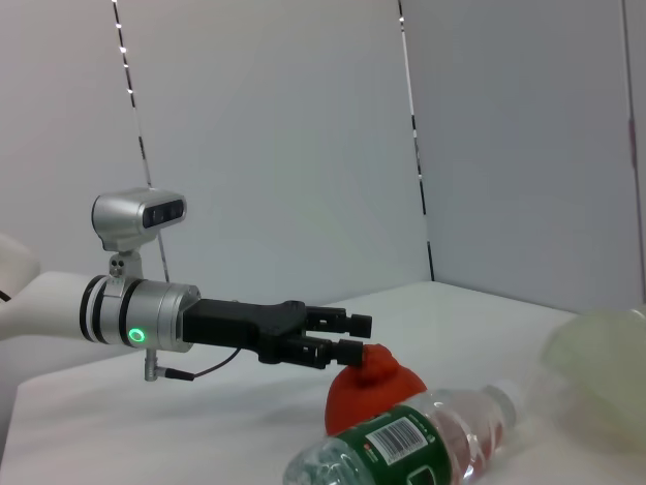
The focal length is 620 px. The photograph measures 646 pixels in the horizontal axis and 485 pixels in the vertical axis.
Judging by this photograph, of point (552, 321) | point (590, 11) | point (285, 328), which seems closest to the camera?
point (285, 328)

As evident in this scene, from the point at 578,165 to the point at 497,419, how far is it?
0.355m

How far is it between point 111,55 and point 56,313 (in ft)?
1.364

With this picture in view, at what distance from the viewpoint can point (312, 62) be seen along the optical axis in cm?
88.6

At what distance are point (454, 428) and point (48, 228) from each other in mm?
610

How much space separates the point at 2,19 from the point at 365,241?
551 millimetres

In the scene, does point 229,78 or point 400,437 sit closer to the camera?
point 400,437

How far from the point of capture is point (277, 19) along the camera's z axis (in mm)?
863

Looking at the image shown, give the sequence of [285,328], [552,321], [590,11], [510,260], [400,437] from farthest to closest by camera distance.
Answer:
[510,260], [552,321], [590,11], [285,328], [400,437]

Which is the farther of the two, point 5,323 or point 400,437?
point 5,323

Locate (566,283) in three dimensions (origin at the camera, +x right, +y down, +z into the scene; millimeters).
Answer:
(278, 47, 715)

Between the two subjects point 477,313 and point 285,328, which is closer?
point 285,328

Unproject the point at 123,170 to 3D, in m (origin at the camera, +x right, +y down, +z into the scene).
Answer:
(-0.258, -0.094, 0.818)

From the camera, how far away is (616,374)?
18.79 inches

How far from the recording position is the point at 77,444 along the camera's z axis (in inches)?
21.80

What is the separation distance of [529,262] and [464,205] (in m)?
0.139

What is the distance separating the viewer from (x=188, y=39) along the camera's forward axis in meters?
0.827

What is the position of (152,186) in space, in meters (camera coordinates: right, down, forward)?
(-0.226, -0.074, 0.835)

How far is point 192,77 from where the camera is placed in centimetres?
83.4

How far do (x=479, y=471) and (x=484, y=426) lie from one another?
0.027 metres

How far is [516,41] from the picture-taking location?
2.355ft

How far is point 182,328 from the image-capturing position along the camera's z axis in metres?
0.502

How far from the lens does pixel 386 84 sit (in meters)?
0.925
